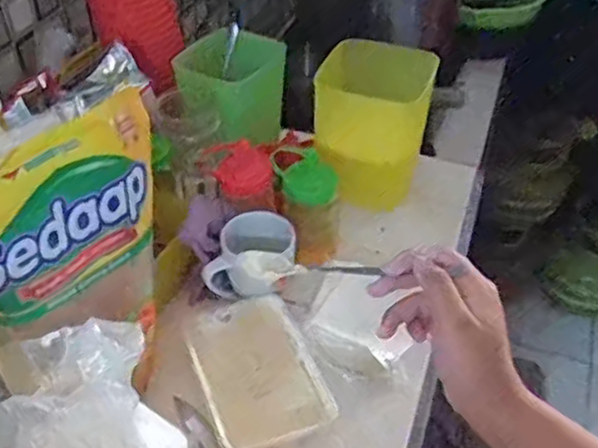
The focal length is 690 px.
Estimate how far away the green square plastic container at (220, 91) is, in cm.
88.5
